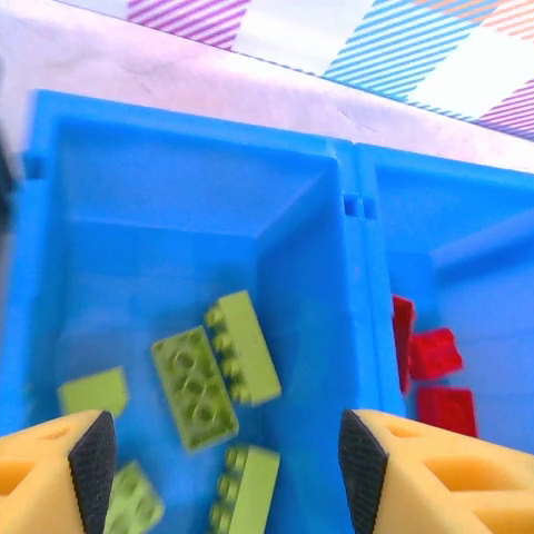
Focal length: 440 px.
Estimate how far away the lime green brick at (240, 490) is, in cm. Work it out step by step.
Actual size: about 3.2 cm
Opposite edges: (218, 485), (271, 498)
Size in the image = sqrt((271 - 218)^2 + (498 - 485)^2) = 55 px
Depth = focal length * actual size / size in the image = 440 * 3.2 / 55 = 25.6 cm
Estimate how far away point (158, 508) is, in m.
0.230
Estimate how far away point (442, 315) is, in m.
0.332
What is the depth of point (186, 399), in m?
0.250
